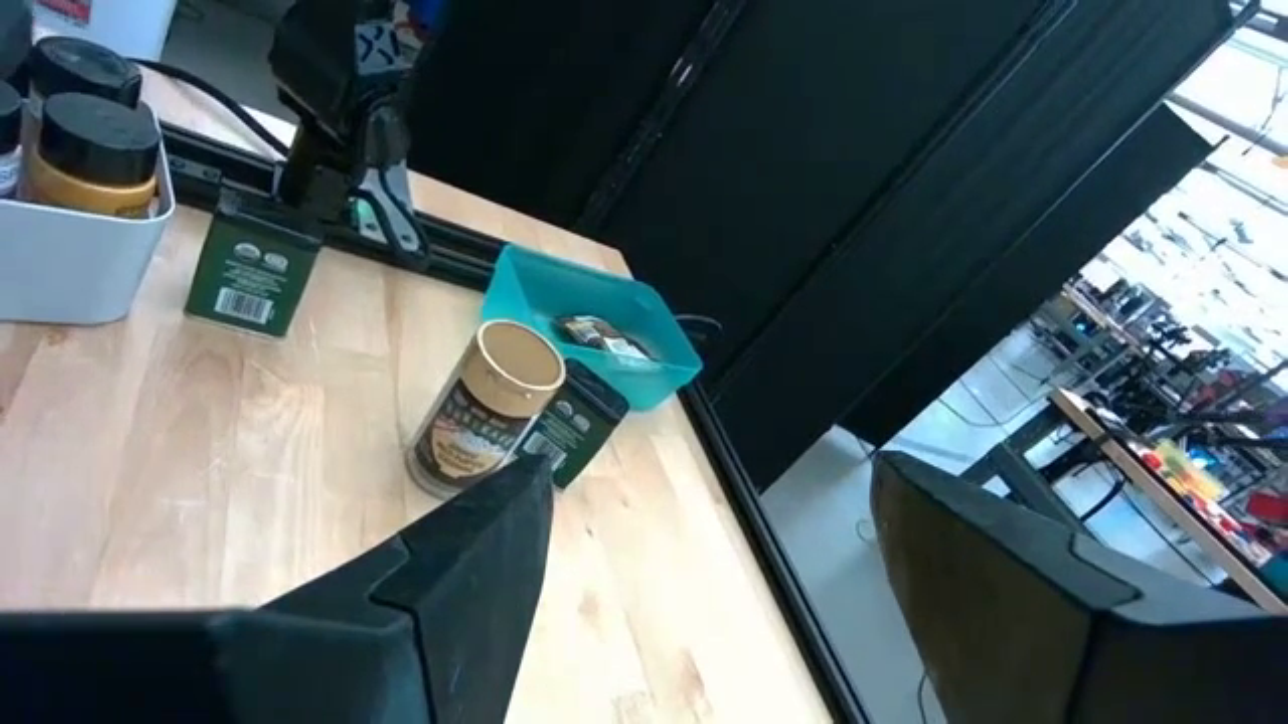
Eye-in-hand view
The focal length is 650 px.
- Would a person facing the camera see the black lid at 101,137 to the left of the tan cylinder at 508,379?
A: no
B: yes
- A
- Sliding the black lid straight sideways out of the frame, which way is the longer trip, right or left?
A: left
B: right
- B
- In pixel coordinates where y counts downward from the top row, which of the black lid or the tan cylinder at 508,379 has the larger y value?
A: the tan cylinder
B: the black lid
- A
